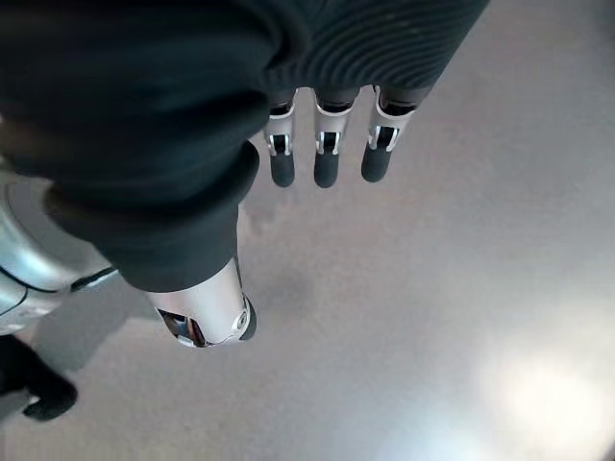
3D distance between point column 455, row 300 and point column 18, row 219:
0.652 meters.
point column 592, row 417 camera distance:
0.667 meters.
point column 455, row 300 camera distance:
0.595 meters.
point column 23, row 163 z distance from camera:
0.062 meters.
point column 287, row 158 depth value:
0.172 meters.
farther target (point column 381, row 397, point column 18, row 219):
Point column 381, row 397.
